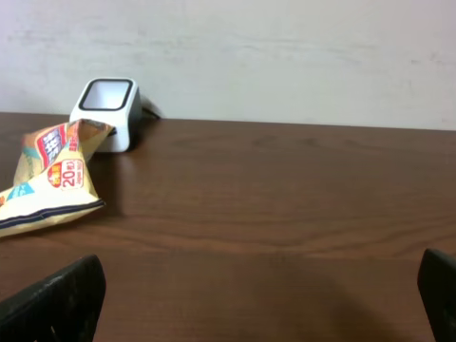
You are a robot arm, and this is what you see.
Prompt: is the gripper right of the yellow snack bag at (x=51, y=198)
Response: Yes.

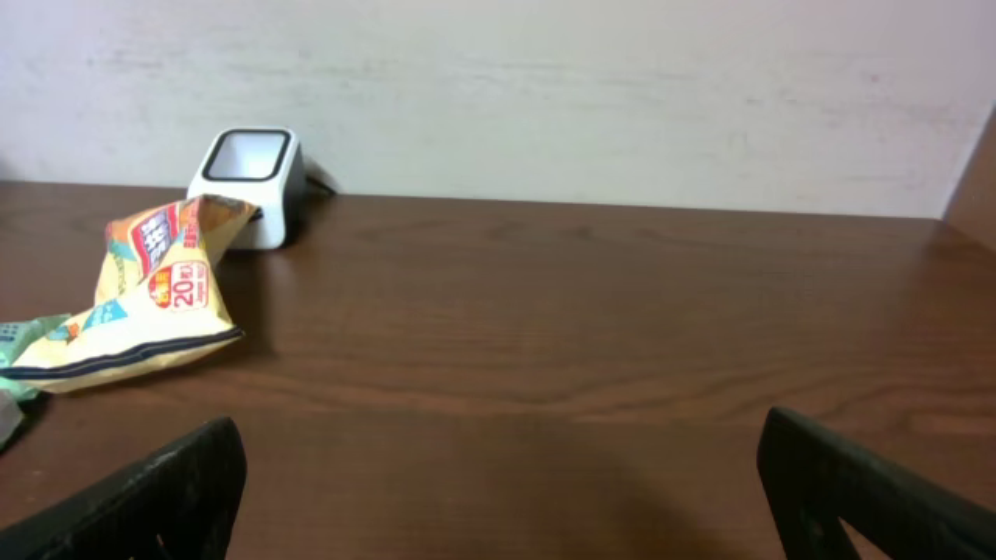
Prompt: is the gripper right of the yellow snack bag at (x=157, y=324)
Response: Yes.

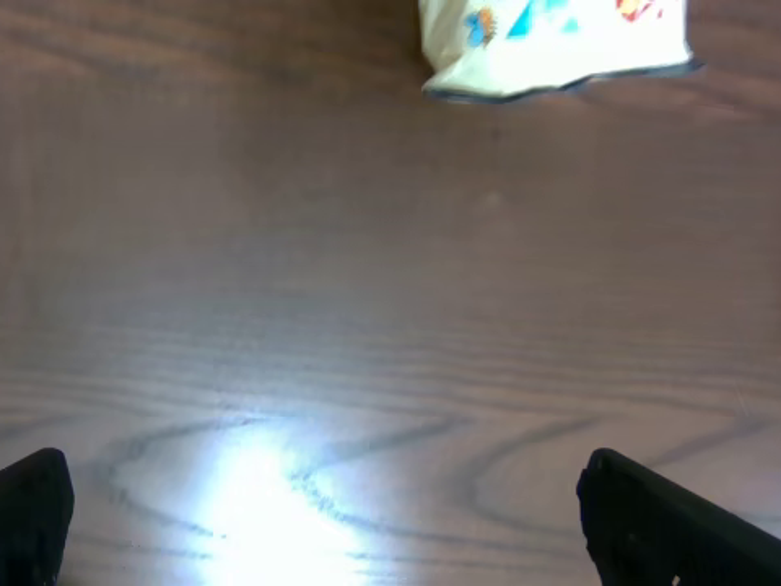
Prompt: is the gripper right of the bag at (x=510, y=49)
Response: No.

